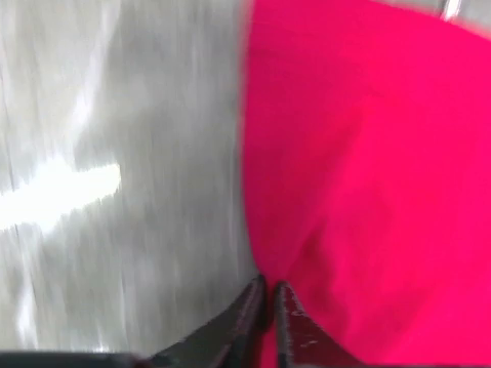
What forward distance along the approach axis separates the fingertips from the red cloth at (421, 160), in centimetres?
4.2 centimetres.
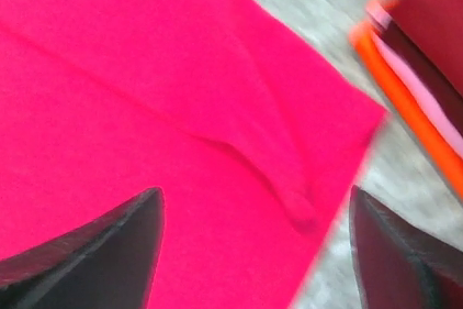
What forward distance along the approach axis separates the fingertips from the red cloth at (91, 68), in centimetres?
12.1 centimetres.
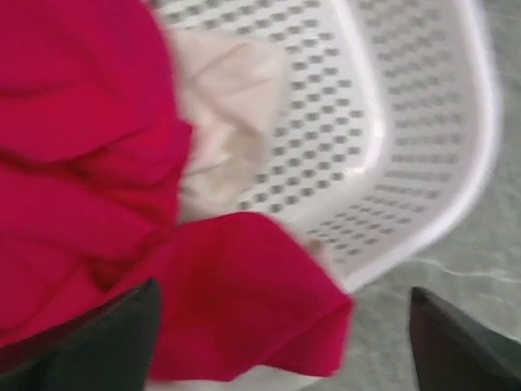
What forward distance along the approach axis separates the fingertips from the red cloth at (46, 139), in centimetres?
6.5 centimetres.
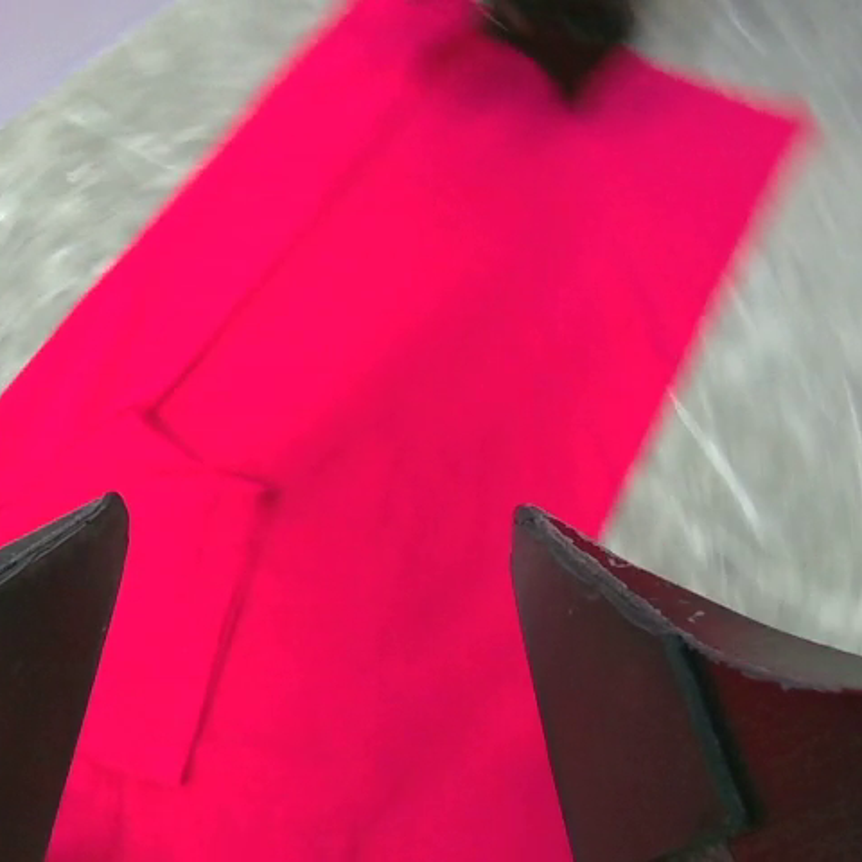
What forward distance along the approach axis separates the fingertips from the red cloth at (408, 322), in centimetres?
26.0 centimetres.
